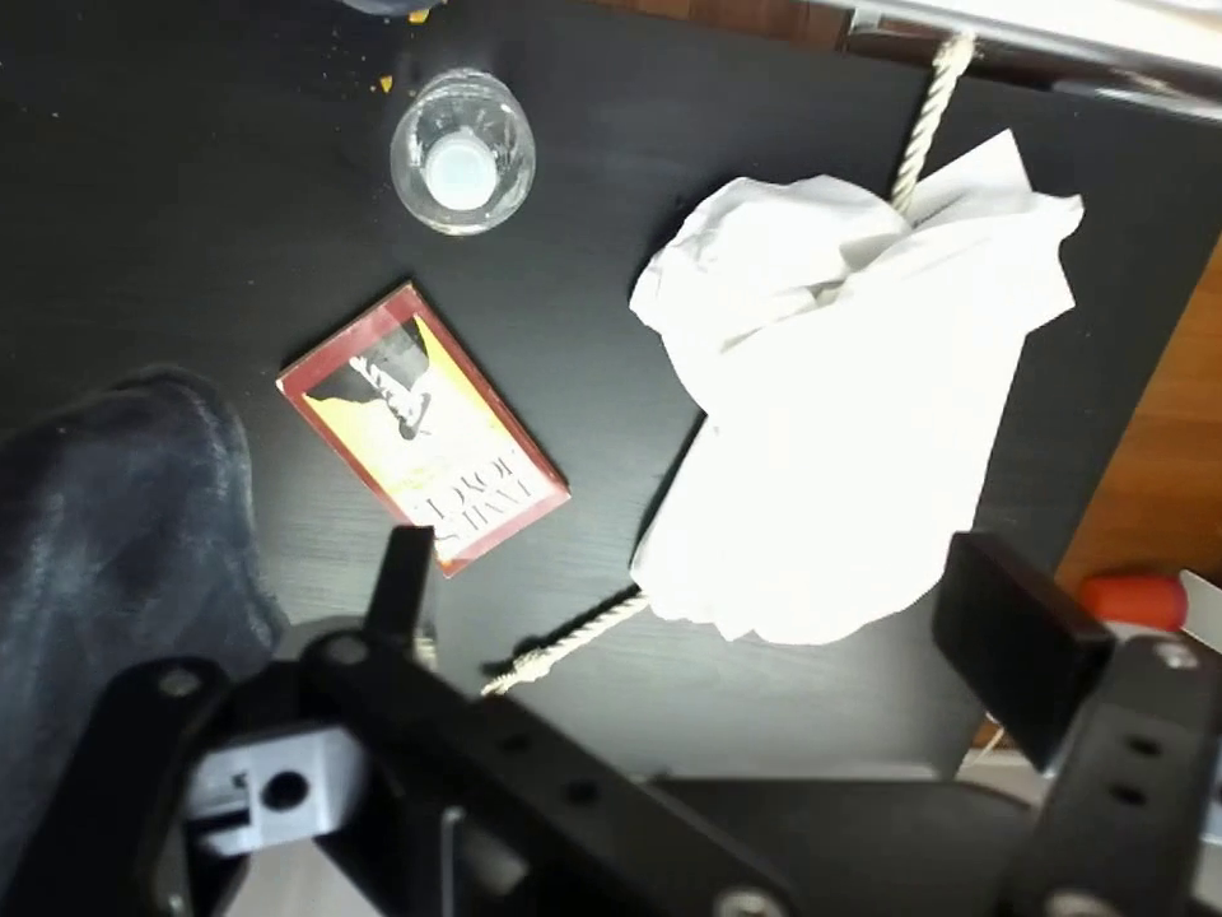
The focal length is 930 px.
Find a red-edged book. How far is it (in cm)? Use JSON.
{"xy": [427, 434], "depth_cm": 63.7}
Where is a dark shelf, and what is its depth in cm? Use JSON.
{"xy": [108, 229], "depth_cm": 57.6}
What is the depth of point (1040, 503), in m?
0.692
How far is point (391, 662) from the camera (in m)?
0.114
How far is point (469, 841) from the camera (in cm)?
9.5
